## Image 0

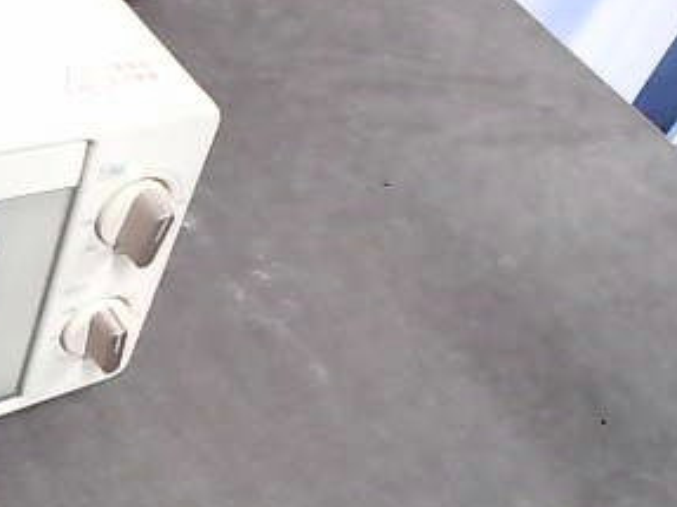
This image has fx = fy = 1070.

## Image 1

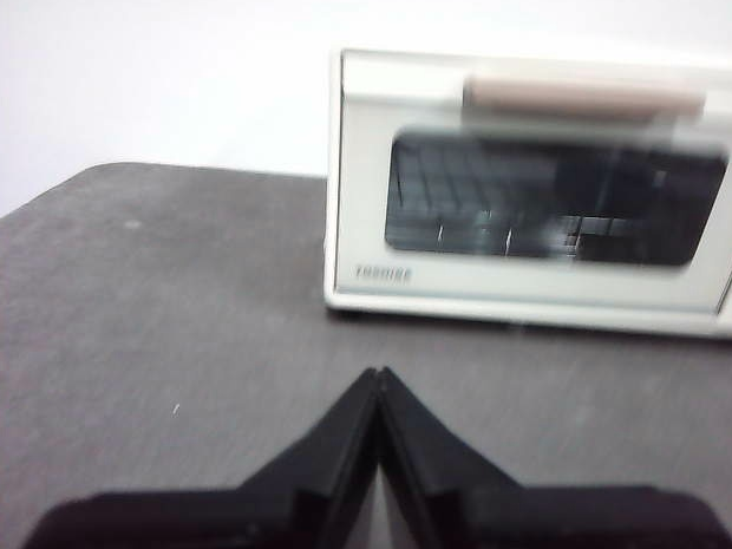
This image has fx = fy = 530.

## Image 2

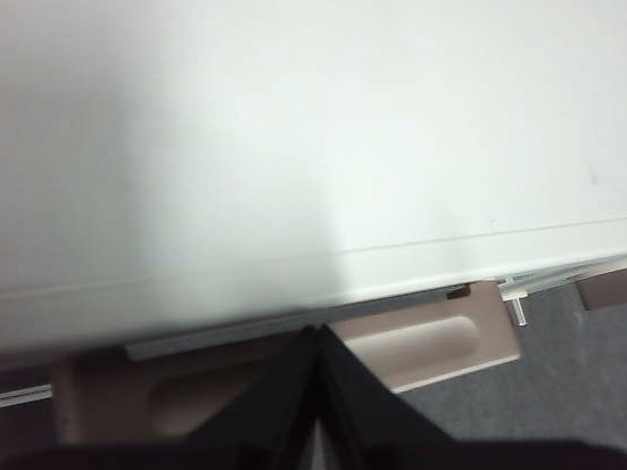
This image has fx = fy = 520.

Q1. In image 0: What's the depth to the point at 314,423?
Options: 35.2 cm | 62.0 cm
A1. 62.0 cm

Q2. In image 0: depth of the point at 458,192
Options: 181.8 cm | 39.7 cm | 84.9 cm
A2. 84.9 cm

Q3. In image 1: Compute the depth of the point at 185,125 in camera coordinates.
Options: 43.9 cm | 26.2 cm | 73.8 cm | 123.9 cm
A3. 73.8 cm

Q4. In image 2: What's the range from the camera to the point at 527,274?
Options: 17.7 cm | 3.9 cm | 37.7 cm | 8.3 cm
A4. 17.7 cm

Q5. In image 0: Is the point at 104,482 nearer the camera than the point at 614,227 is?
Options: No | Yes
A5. Yes

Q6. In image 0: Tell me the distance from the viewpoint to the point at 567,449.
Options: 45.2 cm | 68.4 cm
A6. 68.4 cm

